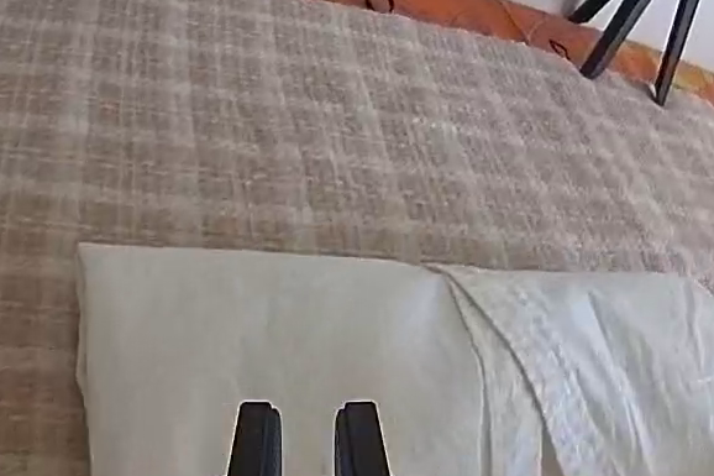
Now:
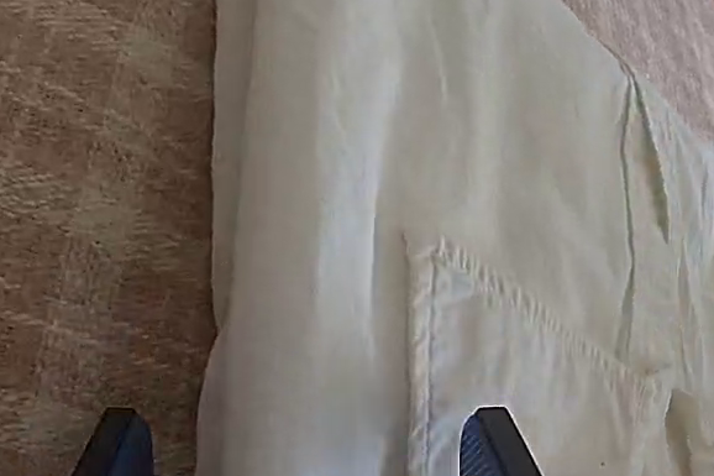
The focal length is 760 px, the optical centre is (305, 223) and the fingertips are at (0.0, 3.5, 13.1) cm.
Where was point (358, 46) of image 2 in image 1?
[155, 417]
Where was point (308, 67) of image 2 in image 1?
[113, 466]
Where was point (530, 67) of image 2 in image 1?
[339, 340]
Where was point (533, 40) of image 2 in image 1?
[334, 314]
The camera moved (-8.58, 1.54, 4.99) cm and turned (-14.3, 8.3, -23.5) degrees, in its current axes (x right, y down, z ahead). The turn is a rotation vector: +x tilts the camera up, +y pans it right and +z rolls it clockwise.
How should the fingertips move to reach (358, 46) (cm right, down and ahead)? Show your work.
Same point in image 1: (155, 417)
Lens distortion: small
Without the rotation = (155, 417) rotated by (14.3, -8.3, 23.5) degrees = (15, 133)
Shift in x = 15 - 358 = -343 px
Pixels from centre = 15 - 305 = -290 px
Depth = (focal length · move right - pixels from centre · move ahead) / shift = (760 · (-8.58) - (-290) · 4.99) / (-343) = (-6520.8 - (-1447.1)) / (-343) = -5073.7 / (-343) = 14.8 cm
Right of the camera = (x - centre x) · depth / focal length = (358 - 305) · 14.8 / 760 = 1.0 cm
Down from the camera = (y - centre y) · depth / focal length = (46 - 223) · 14.8 / 760 = -3.4 cm
From the fingertips = (right, down, depth) - fingertips = (1.0, -3.4, 14.8) - (0.0, 3.5, 13.1) = (1.0, -6.9, 1.7) cm
Between the fingers? no
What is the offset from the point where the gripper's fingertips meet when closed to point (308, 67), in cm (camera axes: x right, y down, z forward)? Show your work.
Same point in image 1: (113, 466)
Lens distortion: large, but it has little effect on this depth
Without the rotation = (113, 466) rotated by (14.3, -8.3, 23.5) degrees = (-44, 161)
Shift in x = -44 - 308 = -352 px
Pixels from centre = -44 - 305 = -349 px
Depth = (focal length · move right - pixels from centre · move ahead) / shift = (760 · (-8.58) - (-349) · 4.99) / (-352) = (-6520.8 - (-1741.51)) / (-352) = -4779.29 / (-352) = 13.6 cm
Right of the camera = (x - centre x) · depth / focal length = (308 - 305) · 13.6 / 760 = 0.1 cm
Down from the camera = (y - centre y) · depth / focal length = (67 - 223) · 13.6 / 760 = -2.8 cm
From the fingertips = (right, down, depth) - fingertips = (0.1, -2.8, 13.6) - (0.0, 3.5, 13.1) = (0.1, -6.3, 0.5) cm
Between the fingers? no
